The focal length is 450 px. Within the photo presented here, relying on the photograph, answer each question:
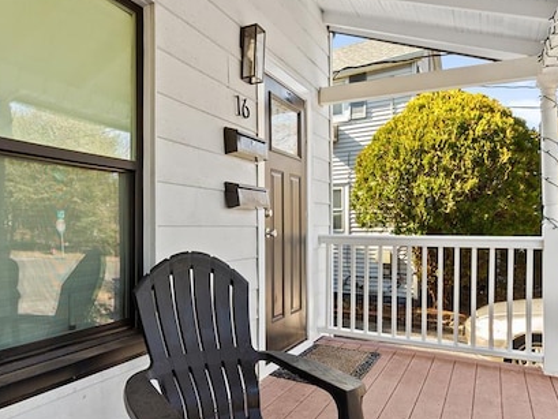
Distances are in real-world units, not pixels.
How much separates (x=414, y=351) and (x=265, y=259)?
169 centimetres

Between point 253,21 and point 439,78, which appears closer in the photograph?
point 253,21

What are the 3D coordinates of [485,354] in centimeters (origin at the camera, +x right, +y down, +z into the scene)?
(164, 117, 379)

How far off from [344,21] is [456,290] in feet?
9.35

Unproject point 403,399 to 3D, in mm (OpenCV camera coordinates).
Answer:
(776, 1206, 2920)

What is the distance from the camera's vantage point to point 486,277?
259 inches

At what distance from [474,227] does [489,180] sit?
0.61 m

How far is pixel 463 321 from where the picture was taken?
647cm

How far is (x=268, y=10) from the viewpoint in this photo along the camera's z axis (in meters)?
3.44

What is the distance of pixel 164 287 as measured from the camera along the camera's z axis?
1716 mm

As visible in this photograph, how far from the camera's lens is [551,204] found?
3.53m

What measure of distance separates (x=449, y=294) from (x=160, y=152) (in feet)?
18.5

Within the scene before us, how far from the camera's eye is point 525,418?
8.86ft

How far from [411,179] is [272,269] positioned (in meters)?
3.62

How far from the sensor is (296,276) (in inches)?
156

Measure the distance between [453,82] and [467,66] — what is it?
0.15 metres

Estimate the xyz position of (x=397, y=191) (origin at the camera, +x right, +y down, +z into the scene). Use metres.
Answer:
(1.63, -0.24, 6.56)

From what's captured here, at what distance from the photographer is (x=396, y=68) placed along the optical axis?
7.77 m

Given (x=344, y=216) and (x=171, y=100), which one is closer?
(x=171, y=100)

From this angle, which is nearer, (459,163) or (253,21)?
(253,21)

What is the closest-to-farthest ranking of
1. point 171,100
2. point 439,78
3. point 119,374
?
point 119,374 < point 171,100 < point 439,78

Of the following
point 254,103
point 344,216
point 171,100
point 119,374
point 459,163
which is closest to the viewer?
point 119,374

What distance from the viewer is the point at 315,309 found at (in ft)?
14.2
